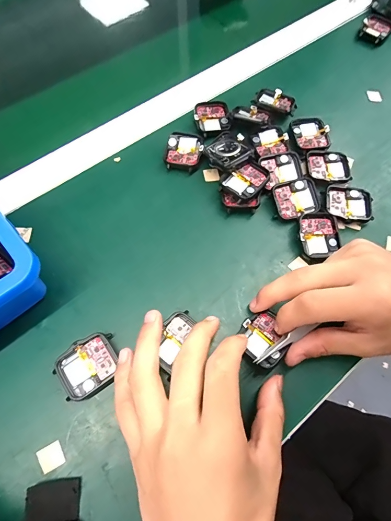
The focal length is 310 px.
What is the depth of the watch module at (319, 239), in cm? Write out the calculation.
Endpoints: (319, 212), (319, 260)
Actual size ≈ 4.4 cm
Size in pixels = 260 - 212 = 48 px
Depth = focal length * actual size / size in pixels = 310 * 4.4 / 48 = 28.4 cm
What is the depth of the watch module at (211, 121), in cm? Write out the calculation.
Endpoints: (194, 119), (229, 119)
Actual size ≈ 3.9 cm
Size in pixels = 229 - 194 = 35 px
Depth = focal length * actual size / size in pixels = 310 * 3.9 / 35 = 34.5 cm
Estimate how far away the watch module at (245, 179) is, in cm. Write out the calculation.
Endpoints: (255, 161), (231, 195)
Actual size ≈ 4.0 cm
Size in pixels = sqrt((255 - 231)^2 + (195 - 161)^2) = 42 px
Depth = focal length * actual size / size in pixels = 310 * 4.0 / 42 = 29.5 cm
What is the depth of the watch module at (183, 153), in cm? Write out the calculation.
Endpoints: (195, 135), (189, 173)
Actual size ≈ 4.0 cm
Size in pixels = sqrt((195 - 189)^2 + (173 - 135)^2) = 38 px
Depth = focal length * actual size / size in pixels = 310 * 4.0 / 38 = 32.6 cm
